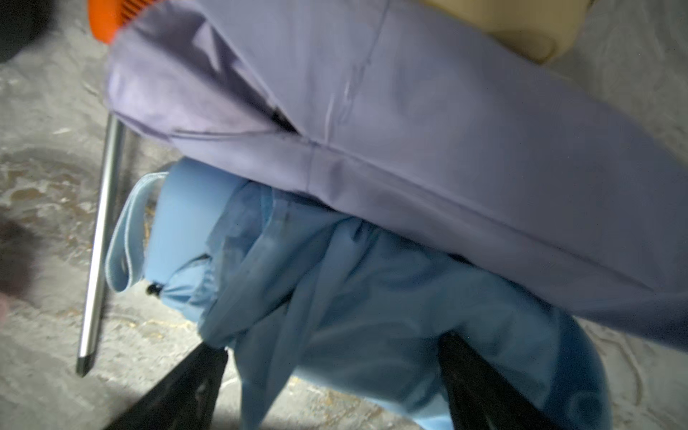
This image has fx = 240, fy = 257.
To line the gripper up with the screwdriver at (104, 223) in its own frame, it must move 35 mm up.
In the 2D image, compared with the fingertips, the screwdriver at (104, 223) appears higher.
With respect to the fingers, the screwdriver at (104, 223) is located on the left.
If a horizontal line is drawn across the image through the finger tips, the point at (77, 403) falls below it.
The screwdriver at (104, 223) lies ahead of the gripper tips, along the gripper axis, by 30 mm.
